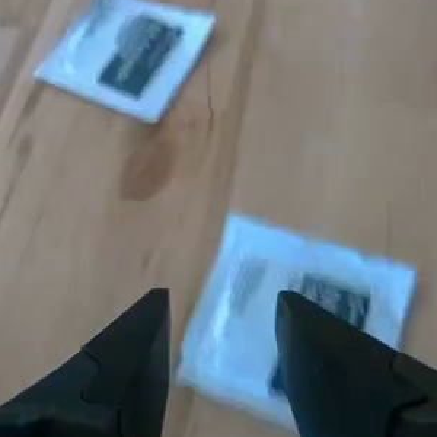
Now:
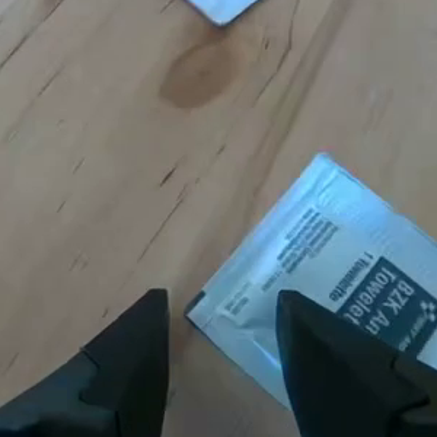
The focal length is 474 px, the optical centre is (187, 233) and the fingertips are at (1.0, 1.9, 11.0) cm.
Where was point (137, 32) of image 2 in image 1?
[92, 152]
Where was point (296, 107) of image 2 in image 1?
[230, 167]
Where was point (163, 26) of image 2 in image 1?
[111, 140]
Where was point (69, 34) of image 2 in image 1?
[43, 172]
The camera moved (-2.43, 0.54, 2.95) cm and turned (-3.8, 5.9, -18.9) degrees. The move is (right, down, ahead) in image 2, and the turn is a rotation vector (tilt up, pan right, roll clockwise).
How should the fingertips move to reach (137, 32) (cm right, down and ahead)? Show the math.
In image 1: (92, 152)
Lens distortion: small
Without the rotation = (92, 152) rotated by (3.8, -5.9, 18.9) degrees = (77, 82)
Parallax in x = 77 - 137 = -60 px
Pixels from centre = 77 - 187 = -110 px
Depth = (focal length * move right - pixels from centre * move ahead) / parallax = (474 * (-2.43) - (-110) * 2.95) / (-60) = (-1151.82 - (-324.5)) / (-60) = -827.32 / (-60) = 13.8 cm
Right of the camera = (x - centre x) * depth / focal length = (137 - 187) * 13.8 / 474 = -1.5 cm
Down from the camera = (y - centre y) * depth / focal length = (32 - 233) * 13.8 / 474 = -5.9 cm
Offset = (right, down, depth) - fingertips = (-1.5, -5.9, 13.8) - (1.0, 1.9, 11.0) = (-2.5, -7.8, 2.8) cm
Between the fingers? no
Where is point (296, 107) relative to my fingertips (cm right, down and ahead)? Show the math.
In image 1: (230, 167)
Lens distortion: small
Without the rotation = (230, 167) rotated by (3.8, -5.9, 18.9) degrees = (206, 145)
Parallax in x = 206 - 296 = -90 px
Pixels from centre = 206 - 187 = 19 px
Depth = (focal length * move right - pixels from centre * move ahead) / parallax = (474 * (-2.43) - 19 * 2.95) / (-90) = (-1151.82 - 56.05) / (-90) = -1207.87 / (-90) = 13.4 cm
Right of the camera = (x - centre x) * depth / focal length = (296 - 187) * 13.4 / 474 = 3.1 cm
Down from the camera = (y - centre y) * depth / focal length = (107 - 233) * 13.4 / 474 = -3.6 cm
Offset = (right, down, depth) - fingertips = (3.1, -3.6, 13.4) - (1.0, 1.9, 11.0) = (2.1, -5.5, 2.4) cm
Between the fingers? no
